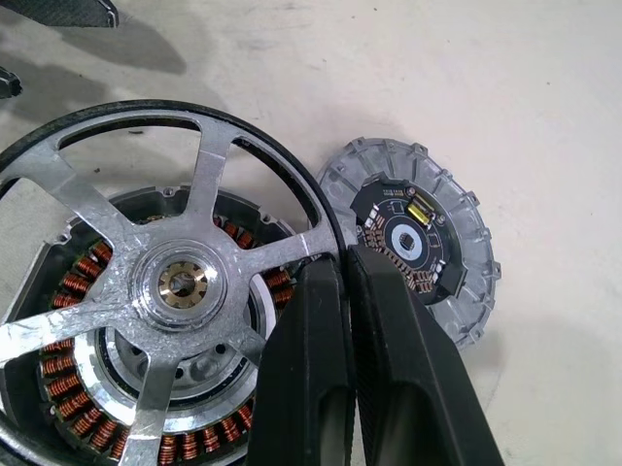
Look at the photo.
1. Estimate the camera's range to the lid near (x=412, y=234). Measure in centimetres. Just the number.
15.7
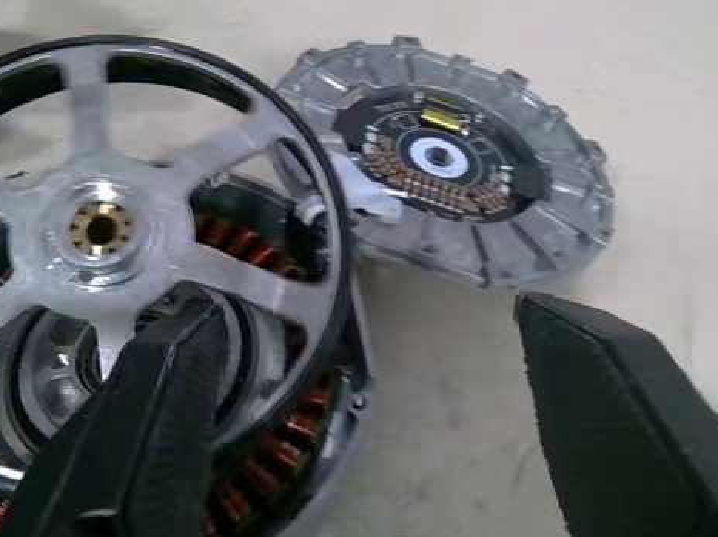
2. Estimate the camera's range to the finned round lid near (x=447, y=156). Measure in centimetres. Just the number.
15.8
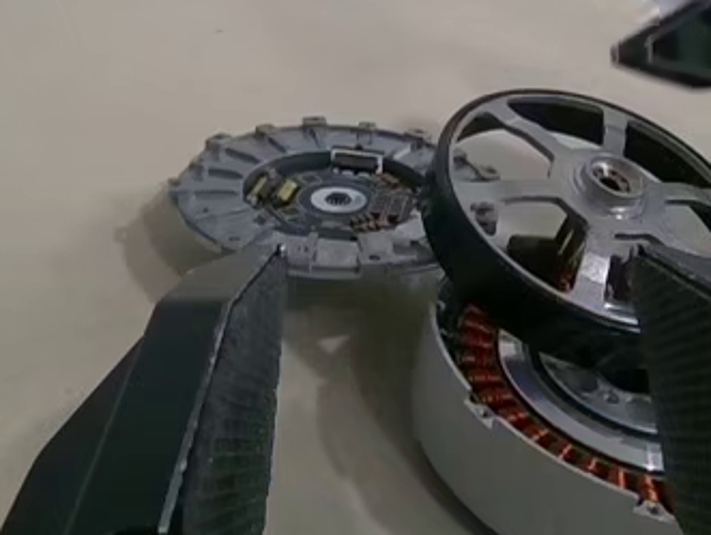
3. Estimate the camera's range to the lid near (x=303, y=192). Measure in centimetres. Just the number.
24.4
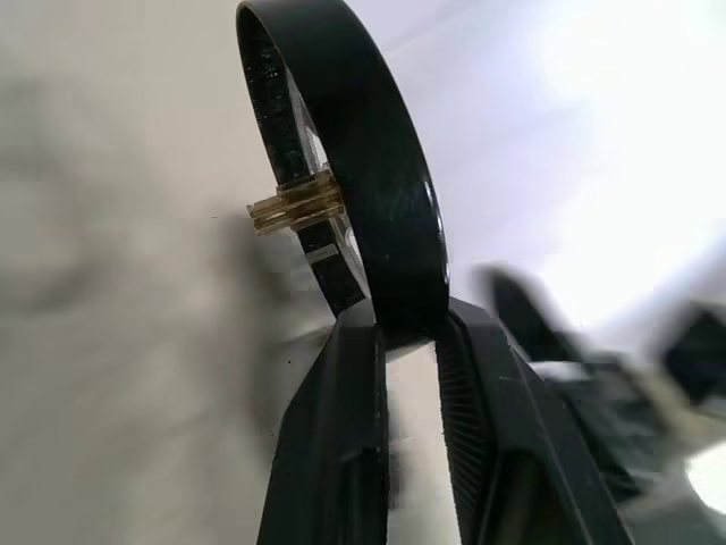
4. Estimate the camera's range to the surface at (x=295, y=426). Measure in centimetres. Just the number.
6.5
